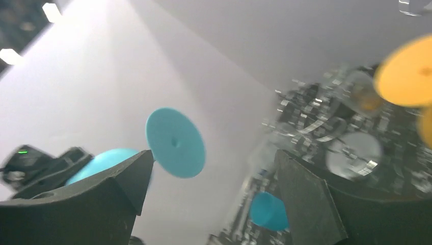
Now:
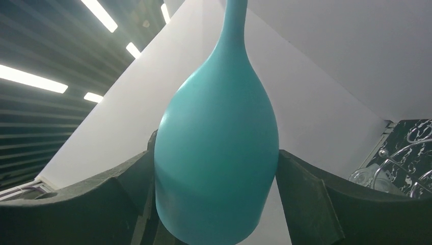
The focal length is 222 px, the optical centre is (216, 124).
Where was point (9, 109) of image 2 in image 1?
out of view
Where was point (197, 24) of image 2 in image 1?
[101, 14]
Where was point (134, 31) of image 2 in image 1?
[12, 35]
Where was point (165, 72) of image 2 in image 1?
[69, 65]
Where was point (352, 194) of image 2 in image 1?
on the gripper
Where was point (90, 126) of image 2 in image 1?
out of view
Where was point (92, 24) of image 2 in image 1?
out of view
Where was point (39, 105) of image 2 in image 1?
out of view
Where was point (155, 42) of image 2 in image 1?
[52, 31]
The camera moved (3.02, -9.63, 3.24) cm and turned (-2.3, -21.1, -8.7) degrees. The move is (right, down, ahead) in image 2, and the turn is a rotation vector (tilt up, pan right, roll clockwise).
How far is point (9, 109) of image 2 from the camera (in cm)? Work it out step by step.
In image 1: out of view, so can't triangulate
Estimated depth ~ 221.3 cm
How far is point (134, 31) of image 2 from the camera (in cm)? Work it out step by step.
In image 1: (12, 35)
Lens distortion: small
With the camera's turn undone = (12, 35) rotated by (2.3, 21.1, 8.7) degrees = (139, 25)
Parallax in y = 25 - 31 = -6 px, too small to triangulate
Estimated depth ~ 297.7 cm
